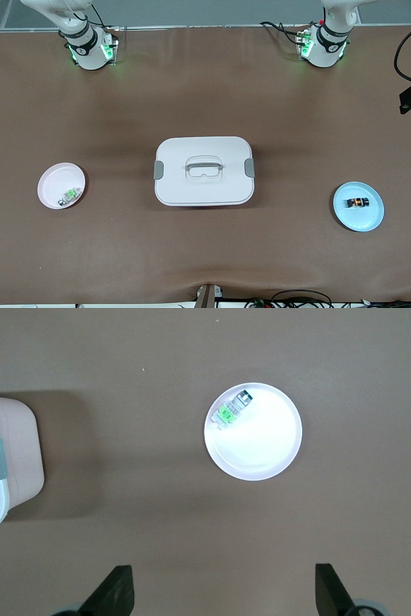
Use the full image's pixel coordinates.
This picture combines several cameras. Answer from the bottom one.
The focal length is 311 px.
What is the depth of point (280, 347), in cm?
57.8
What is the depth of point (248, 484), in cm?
61.5
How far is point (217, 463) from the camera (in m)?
0.598
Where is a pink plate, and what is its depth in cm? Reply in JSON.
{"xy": [263, 452], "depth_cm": 60.3}
